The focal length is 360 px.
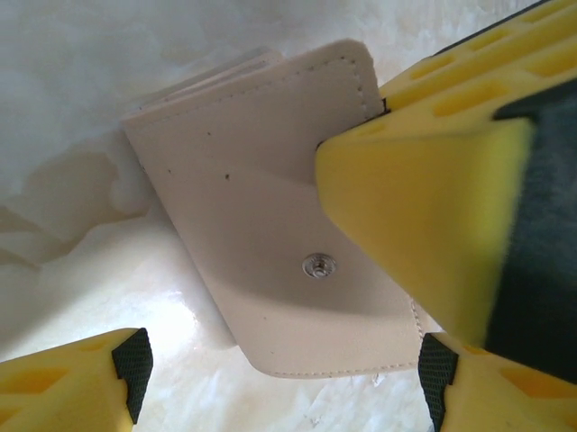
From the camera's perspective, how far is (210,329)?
0.469 ft

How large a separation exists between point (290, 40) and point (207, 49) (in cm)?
4.5

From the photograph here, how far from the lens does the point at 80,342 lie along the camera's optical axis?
8.0 cm

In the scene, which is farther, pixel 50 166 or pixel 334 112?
pixel 50 166

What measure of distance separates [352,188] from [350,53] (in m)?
0.029

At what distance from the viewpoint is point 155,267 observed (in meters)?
0.125

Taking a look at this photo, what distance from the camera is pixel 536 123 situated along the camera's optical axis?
0.036m

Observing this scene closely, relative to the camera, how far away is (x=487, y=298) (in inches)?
1.83

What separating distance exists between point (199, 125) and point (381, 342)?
0.085 m

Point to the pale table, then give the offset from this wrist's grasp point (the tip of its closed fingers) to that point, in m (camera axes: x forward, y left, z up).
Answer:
(72, 108), offset (0.010, 0.063, 0.067)

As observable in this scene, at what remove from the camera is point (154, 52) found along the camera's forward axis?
11.9cm

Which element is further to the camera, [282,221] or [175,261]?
[175,261]

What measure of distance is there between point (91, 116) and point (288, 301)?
0.274ft

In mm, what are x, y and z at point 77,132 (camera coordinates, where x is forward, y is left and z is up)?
(105, 61, 26)

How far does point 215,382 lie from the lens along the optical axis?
14.6 centimetres

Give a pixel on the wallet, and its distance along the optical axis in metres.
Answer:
[262, 198], 0.094 metres

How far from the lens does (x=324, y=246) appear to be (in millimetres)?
97

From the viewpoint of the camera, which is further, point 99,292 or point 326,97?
point 99,292

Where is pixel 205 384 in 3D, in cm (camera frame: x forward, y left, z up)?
(14.3, 3.1, -6.7)
